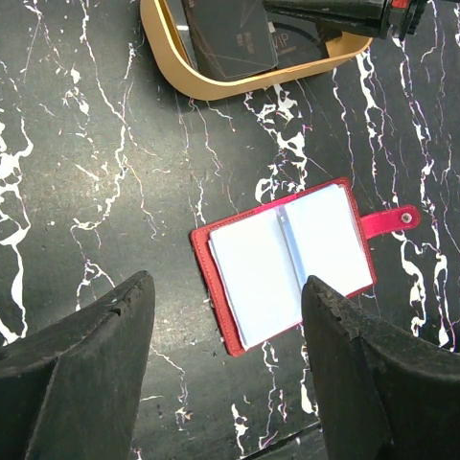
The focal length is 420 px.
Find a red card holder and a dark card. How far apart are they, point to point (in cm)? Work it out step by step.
Red card holder: at (397, 219), depth ≈ 40.5 cm
Dark card: at (233, 45), depth ≈ 28.9 cm
Difference in the image plane ≈ 19.9 cm
Depth difference = 40.5 - 28.9 = 11.6 cm
Total distance = √(difference in the image plane² + depth difference²) = √(19.9² + 11.6²) = 23.0 cm
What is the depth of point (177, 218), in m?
0.310
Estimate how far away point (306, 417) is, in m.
0.353
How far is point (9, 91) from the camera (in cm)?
26.4
